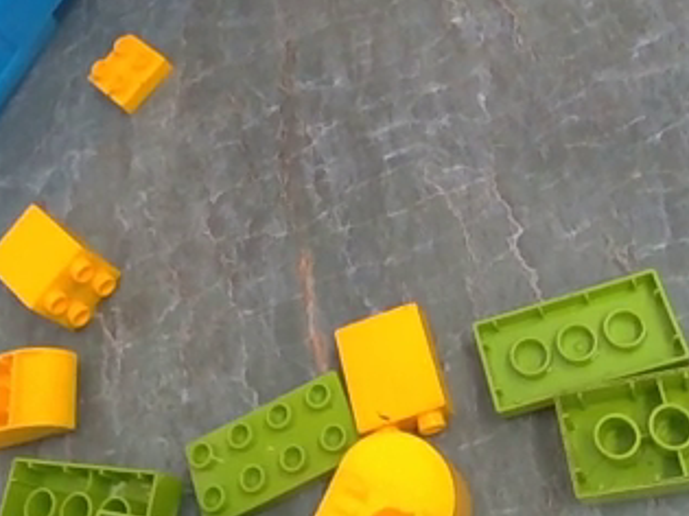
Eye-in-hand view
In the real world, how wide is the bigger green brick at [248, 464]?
roughly 31 millimetres
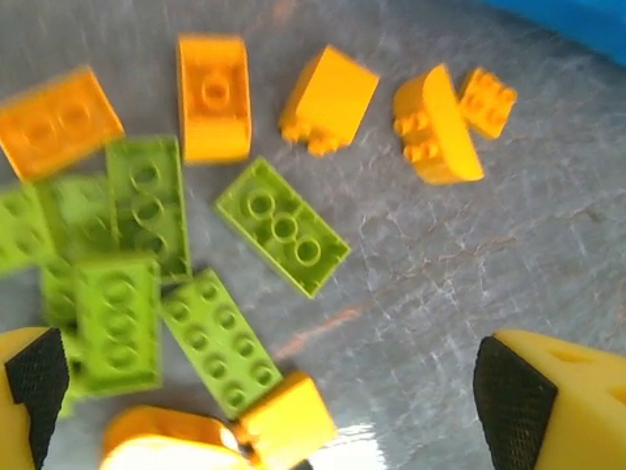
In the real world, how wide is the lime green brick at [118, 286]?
roughly 33 millimetres
